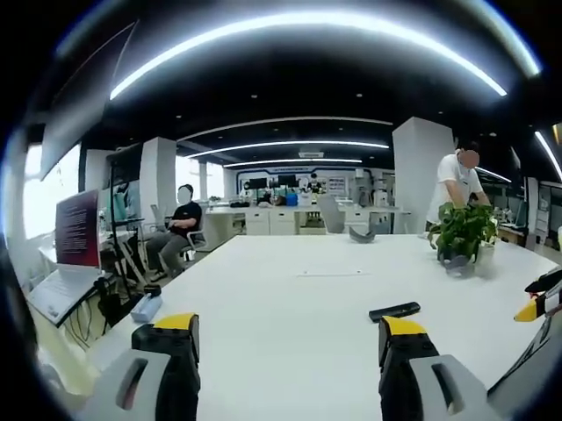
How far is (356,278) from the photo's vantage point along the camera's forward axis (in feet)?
1.934

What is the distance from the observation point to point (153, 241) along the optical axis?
1550mm

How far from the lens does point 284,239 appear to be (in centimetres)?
113.9

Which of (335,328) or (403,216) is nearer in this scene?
(335,328)

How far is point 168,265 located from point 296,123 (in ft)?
8.685

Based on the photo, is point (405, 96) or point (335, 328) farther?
point (405, 96)

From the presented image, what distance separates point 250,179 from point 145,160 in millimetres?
2392

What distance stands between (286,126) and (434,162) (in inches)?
90.87

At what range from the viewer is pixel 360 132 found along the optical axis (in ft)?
9.155

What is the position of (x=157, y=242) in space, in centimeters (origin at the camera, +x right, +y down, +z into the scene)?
(-138.1, 17.6, 157.9)

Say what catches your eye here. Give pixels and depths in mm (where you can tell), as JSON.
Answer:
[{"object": "white table", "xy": [299, 298], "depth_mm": 495}, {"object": "black remote control", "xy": [394, 310], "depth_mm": 374}, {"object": "plant", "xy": [461, 230]}, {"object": "monitor", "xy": [77, 230]}]

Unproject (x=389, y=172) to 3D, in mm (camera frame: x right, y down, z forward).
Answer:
(2458, -1321, 4007)

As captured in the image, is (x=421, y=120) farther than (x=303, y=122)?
No

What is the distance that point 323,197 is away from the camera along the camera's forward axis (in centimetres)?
158.2

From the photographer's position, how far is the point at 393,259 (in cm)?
71.2

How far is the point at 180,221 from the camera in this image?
1727 millimetres

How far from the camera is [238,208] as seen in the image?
2758 millimetres

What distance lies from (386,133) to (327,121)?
1.092 m
